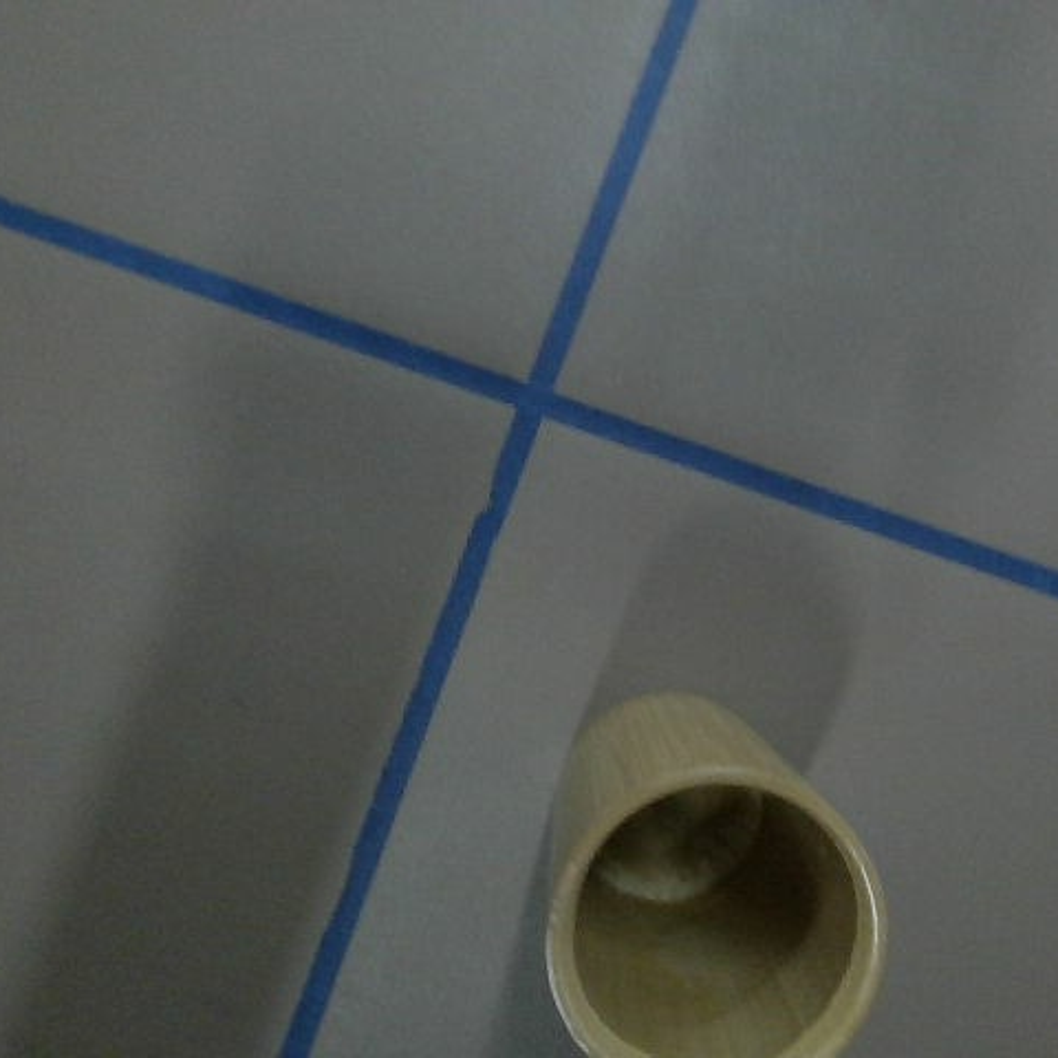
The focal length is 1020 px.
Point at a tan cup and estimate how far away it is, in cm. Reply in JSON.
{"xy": [719, 924], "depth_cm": 33.2}
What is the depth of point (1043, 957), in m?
0.377
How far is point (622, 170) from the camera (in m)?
0.369
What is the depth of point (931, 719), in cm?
37.5
